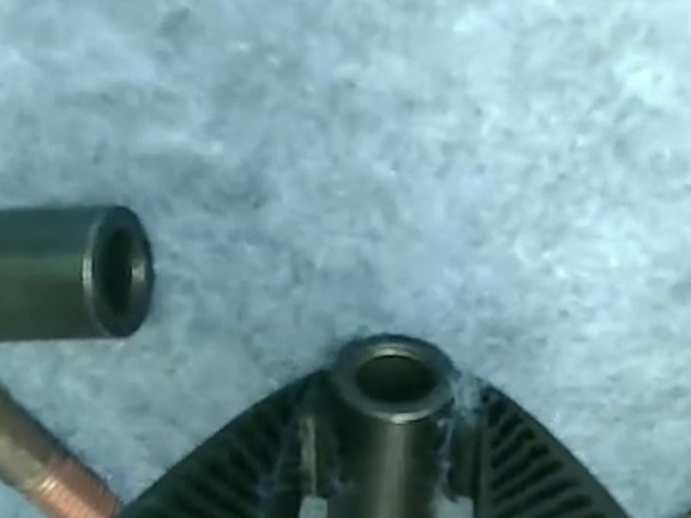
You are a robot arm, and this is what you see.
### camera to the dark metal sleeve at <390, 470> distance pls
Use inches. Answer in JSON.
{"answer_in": 4.3}

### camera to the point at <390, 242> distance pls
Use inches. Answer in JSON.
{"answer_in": 4.2}

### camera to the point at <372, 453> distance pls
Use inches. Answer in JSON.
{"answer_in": 4.2}

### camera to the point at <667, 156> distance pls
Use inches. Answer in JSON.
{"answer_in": 3.8}

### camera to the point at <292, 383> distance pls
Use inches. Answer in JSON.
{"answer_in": 4.7}

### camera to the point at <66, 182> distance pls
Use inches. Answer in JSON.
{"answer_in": 4.3}

